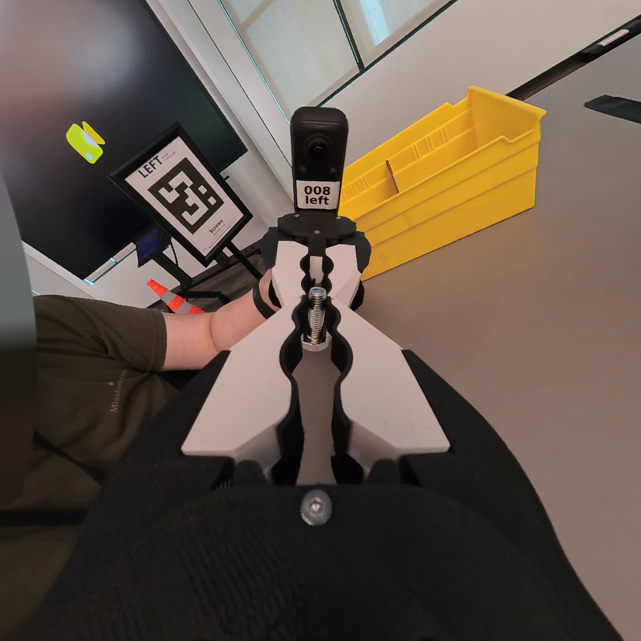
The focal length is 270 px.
Say the depth of point <545, 214>.
A: 114 mm
B: 306 mm
C: 187 mm
B: 306 mm
What's the distance to point <568, 142> from the camera position?
A: 360 mm
B: 179 mm
A: 360 mm
Depth of point <13, 28> from the viewer?
A: 1003 mm
B: 2184 mm
C: 679 mm
D: 1480 mm
A: 1003 mm
Need the closer of point <104, 394> and point <92, 184> to the camera.
A: point <92, 184>
B: point <104, 394>
B: point <104, 394>
